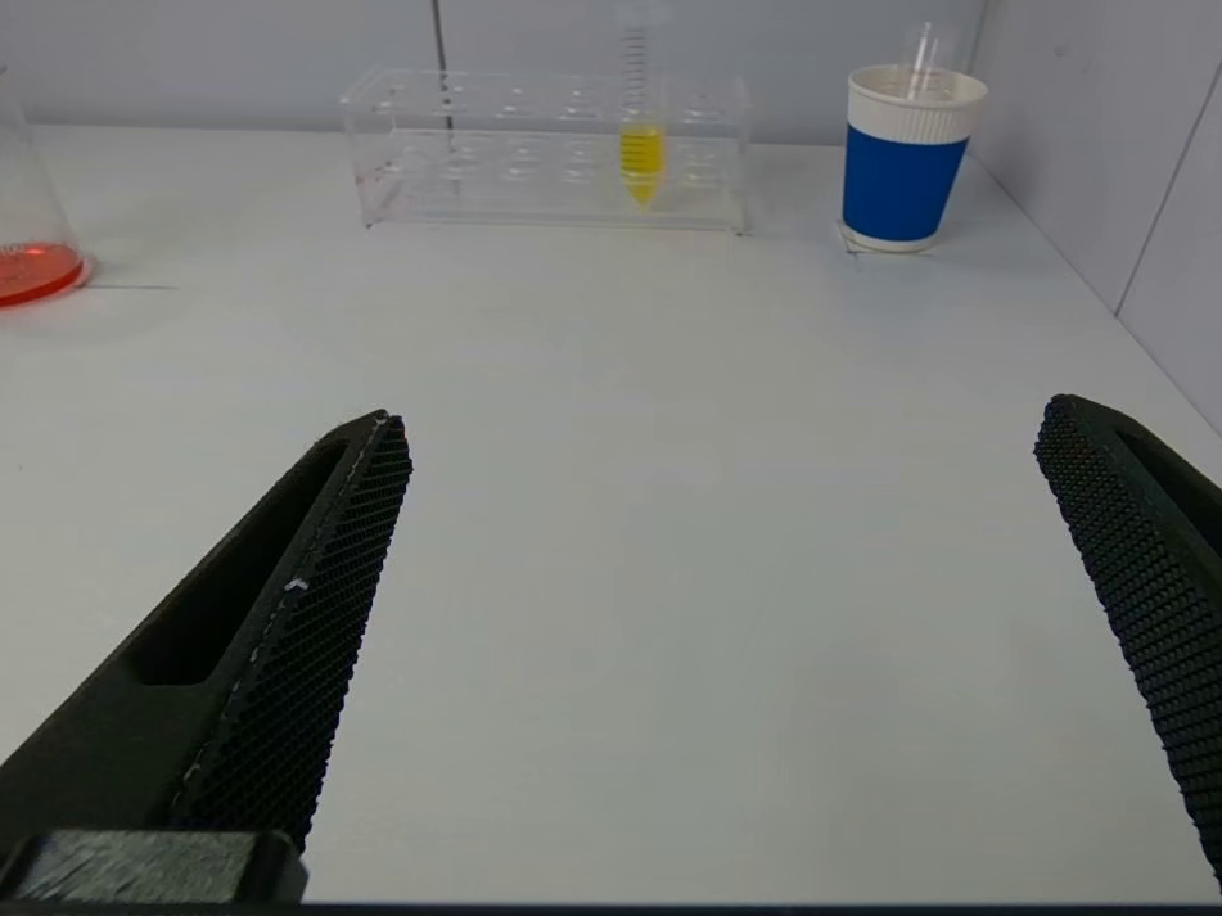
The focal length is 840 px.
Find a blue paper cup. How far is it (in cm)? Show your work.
Location: (906, 134)
Endpoints: (908, 251), (917, 100)
Apparent size = √((917 − 908)² + (251 − 100)²) = 151 px
Physical size ≈ 8.8 cm
Depth = focal length × physical size ÷ apparent size = 840 × 8.8 ÷ 151 = 49.0 cm
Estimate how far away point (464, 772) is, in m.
0.229
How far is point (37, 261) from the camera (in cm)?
42.6
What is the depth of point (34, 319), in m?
0.415
